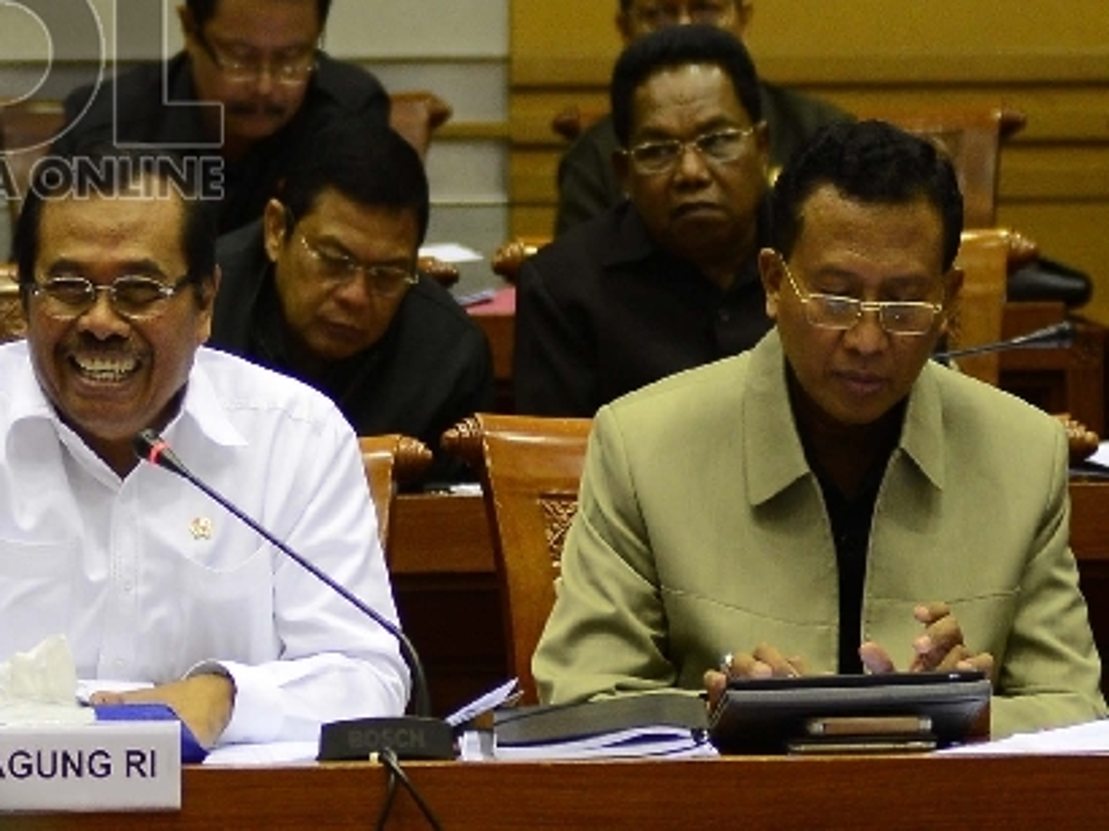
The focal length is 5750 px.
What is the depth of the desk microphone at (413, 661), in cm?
445.3
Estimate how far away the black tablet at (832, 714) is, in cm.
453.5
